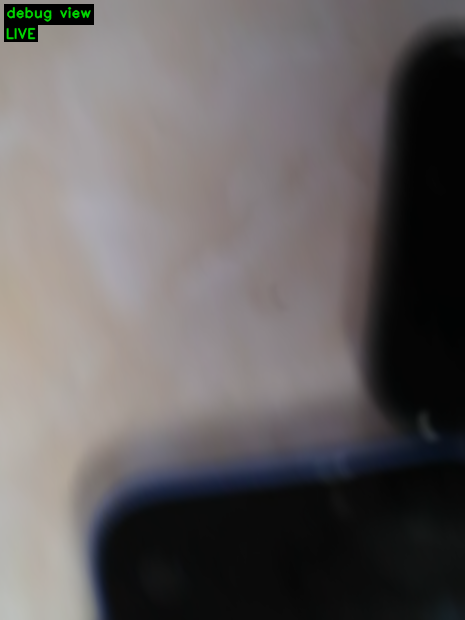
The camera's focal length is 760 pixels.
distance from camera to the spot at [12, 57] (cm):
13
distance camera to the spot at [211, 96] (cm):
13
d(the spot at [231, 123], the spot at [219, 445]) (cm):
6
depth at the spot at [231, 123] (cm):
13
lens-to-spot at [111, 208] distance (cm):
13
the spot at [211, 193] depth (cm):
13
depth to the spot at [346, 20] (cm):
14
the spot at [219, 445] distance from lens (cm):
13
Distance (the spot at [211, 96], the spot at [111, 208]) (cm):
3
